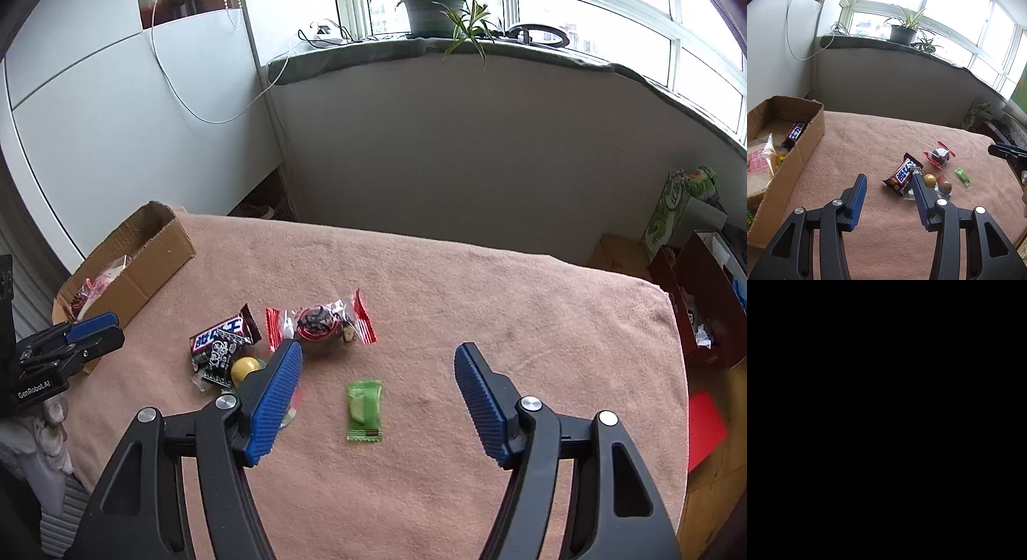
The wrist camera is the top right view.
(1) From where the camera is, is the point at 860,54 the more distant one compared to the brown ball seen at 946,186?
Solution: yes
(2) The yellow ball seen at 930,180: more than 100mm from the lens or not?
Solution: yes
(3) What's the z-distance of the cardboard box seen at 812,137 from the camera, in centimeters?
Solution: It's 19.4cm away.
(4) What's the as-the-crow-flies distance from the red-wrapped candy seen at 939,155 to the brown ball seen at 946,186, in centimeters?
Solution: roughly 6.4cm
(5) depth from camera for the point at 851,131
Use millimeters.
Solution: 273mm from the camera.
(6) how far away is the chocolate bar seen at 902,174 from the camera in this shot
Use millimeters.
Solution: 204mm from the camera.
